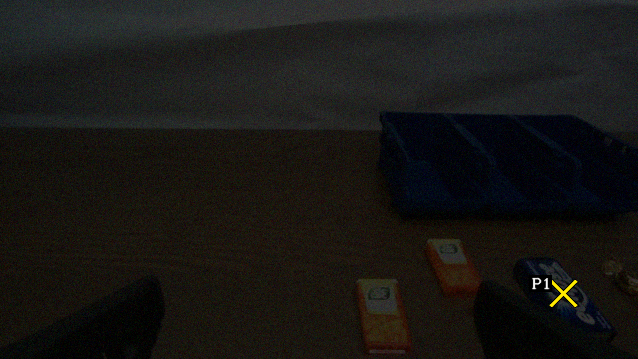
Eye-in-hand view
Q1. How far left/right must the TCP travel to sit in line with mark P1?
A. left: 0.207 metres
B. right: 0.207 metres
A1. B

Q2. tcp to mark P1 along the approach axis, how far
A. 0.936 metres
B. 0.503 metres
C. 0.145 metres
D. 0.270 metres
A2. C

